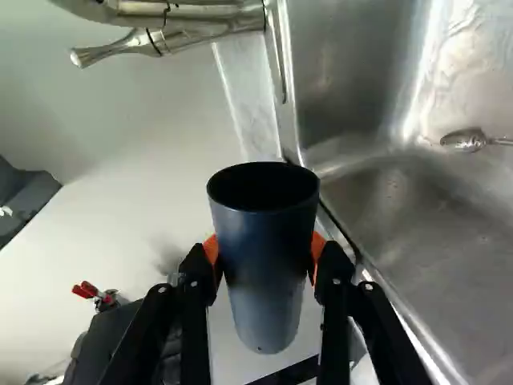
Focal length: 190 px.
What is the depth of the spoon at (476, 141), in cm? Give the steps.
Actual size ≈ 3.3 cm
Edges: (476, 127), (476, 151)
Apparent size = 151 - 127 = 24 px
Distance = focal length × actual size / apparent size = 190 × 3.3 / 24 = 26.1 cm
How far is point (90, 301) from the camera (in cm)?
69.8
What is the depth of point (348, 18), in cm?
25.2
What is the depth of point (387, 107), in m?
0.332
